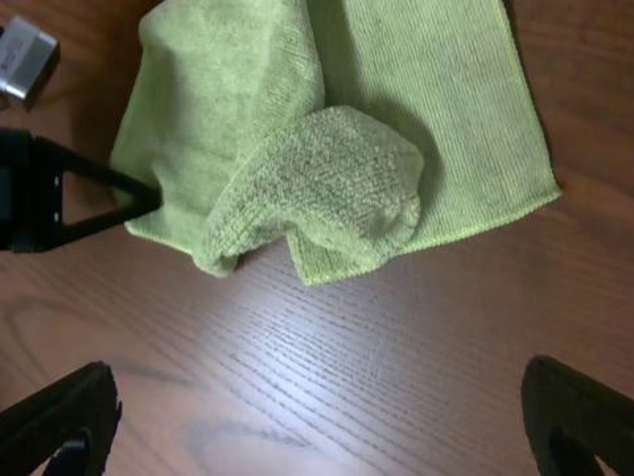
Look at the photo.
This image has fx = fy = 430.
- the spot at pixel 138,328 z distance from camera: 31.7 cm
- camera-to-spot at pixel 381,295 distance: 24.9 cm
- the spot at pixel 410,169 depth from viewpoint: 21.9 cm
